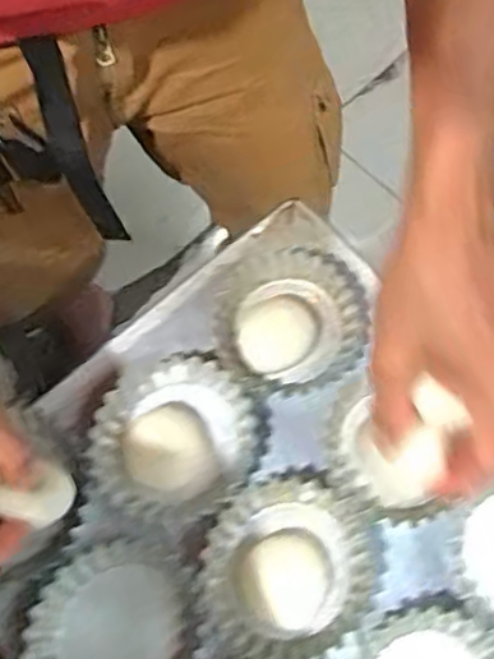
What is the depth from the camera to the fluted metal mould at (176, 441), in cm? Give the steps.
Edge pixels: (87, 437), (267, 437)
True size across the view ≈ 11.6 cm
Size in pixels = 267 - 87 = 180 px
Focal length ≈ 740 px
Depth = focal length × true size / size in pixels = 740 × 11.6 / 180 = 47.7 cm
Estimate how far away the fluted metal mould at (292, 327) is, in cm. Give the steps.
Edge pixels: (215, 318), (370, 318)
True size across the view ≈ 10.8 cm
Size in pixels = 370 - 215 = 155 px
Depth = focal length × true size / size in pixels = 740 × 10.8 / 155 = 51.6 cm
